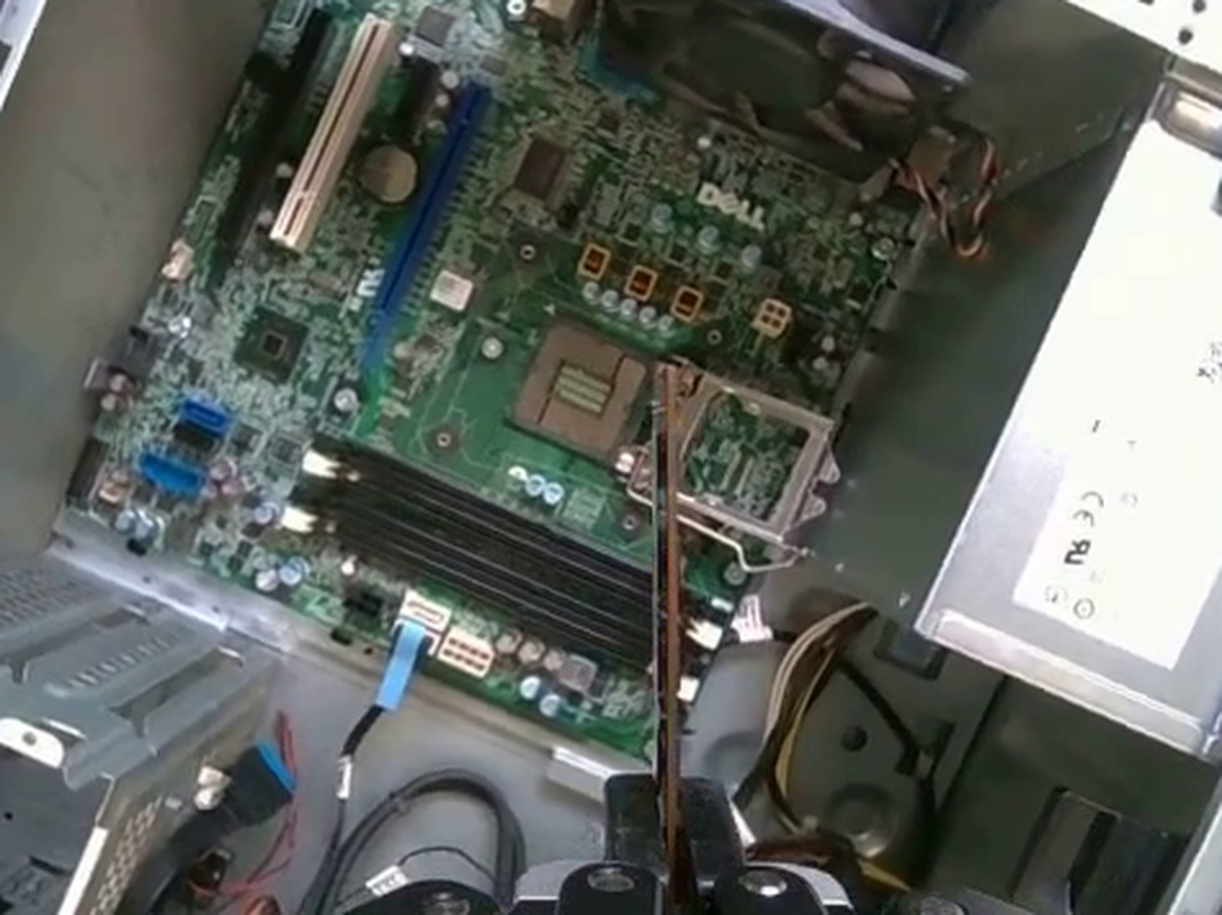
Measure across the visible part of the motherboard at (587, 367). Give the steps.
True size ≈ 24.9 cm
Endpoints: (199, 183), (828, 481)
Size in the image = √((828 - 199)² + (481 - 183)²) = 696 px
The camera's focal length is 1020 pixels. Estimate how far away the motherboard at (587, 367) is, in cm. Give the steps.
Distance = focal length × true size / size in the image = 1020 × 24.9 / 696 = 36.5 cm
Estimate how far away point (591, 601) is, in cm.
37.4
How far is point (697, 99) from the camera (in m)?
0.318
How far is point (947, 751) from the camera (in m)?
0.397
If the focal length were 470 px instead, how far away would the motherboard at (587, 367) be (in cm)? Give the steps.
Distance = focal length × true size / size in the image = 470 × 24.9 / 696 = 16.8 cm
